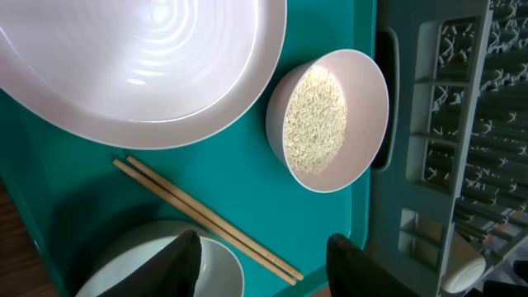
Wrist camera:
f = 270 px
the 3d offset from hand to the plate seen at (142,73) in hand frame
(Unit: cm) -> You'd move 8.2 centimeters to the left, 3.9 centimeters up and 11.3 centimeters forward.
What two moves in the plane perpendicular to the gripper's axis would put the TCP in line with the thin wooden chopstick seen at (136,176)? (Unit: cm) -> Aligning the claw with the thin wooden chopstick seen at (136,176) in the gripper frame takes 9.2 centimeters to the left and 3.0 centimeters down.
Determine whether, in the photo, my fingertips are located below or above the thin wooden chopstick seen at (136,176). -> The fingertips appear below the thin wooden chopstick seen at (136,176) in the photo.
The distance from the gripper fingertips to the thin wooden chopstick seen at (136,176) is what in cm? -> About 13.5 centimeters from the thin wooden chopstick seen at (136,176).
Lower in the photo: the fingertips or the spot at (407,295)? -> The spot at (407,295) is lower in the photo.
